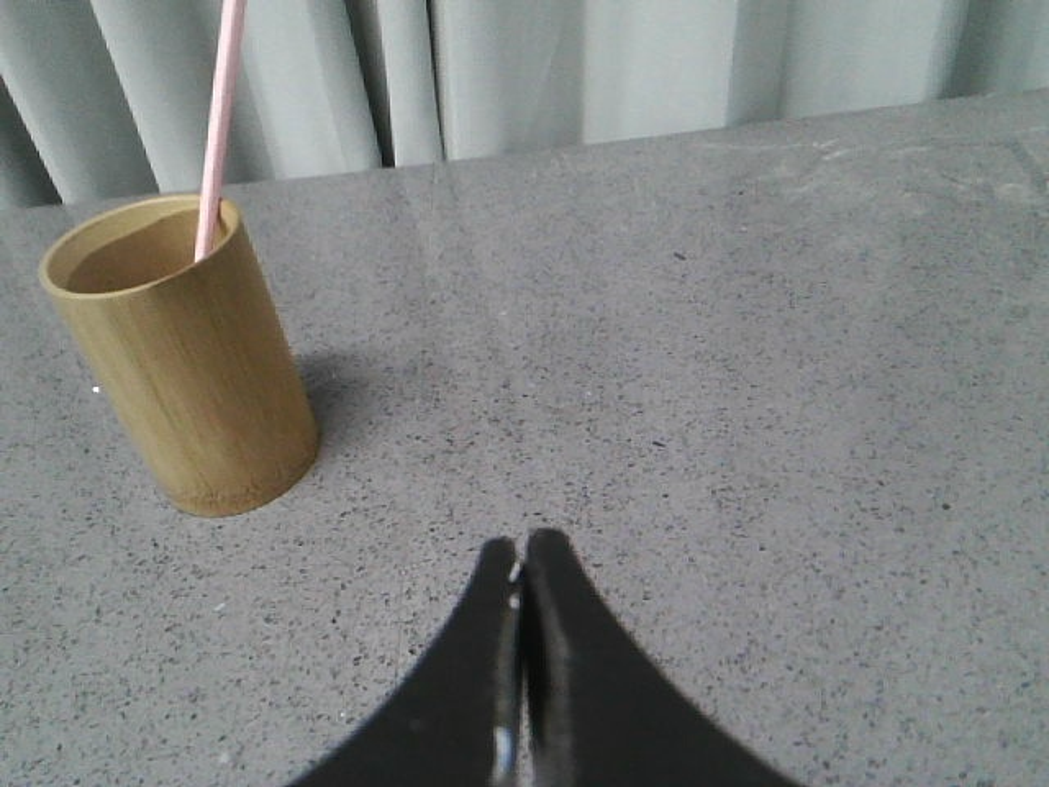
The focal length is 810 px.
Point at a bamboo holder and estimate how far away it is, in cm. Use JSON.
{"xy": [184, 343], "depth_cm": 32.0}
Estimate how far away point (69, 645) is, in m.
0.337
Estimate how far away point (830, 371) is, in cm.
42.4
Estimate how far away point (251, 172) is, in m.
0.703
